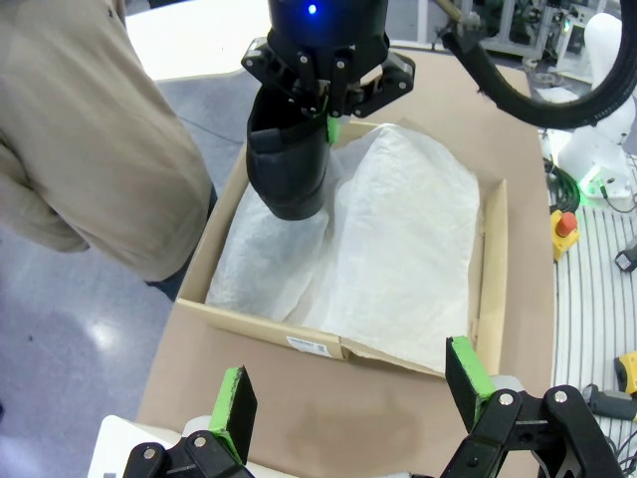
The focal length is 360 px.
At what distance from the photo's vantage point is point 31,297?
68.54 inches

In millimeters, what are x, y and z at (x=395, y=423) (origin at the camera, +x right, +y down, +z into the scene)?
(104, 243, 442)

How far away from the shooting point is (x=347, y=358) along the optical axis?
0.49 metres

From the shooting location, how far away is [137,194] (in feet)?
2.06

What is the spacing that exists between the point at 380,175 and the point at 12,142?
0.54 m

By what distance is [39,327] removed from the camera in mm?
1643

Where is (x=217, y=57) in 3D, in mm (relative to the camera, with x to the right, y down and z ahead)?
(-284, -524, 895)

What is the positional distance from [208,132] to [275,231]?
1743 millimetres

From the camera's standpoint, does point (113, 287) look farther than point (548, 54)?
No

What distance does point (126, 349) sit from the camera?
60.27 inches

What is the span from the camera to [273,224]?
524 millimetres

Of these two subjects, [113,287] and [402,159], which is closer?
[402,159]

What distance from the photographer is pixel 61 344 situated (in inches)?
62.20

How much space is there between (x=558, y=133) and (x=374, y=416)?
83.3 centimetres

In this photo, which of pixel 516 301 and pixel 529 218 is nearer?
pixel 516 301

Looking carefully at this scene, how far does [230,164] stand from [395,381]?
1658 mm

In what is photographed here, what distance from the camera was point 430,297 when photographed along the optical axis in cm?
45.4

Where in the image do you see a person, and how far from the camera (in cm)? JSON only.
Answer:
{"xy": [90, 149], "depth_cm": 49.2}
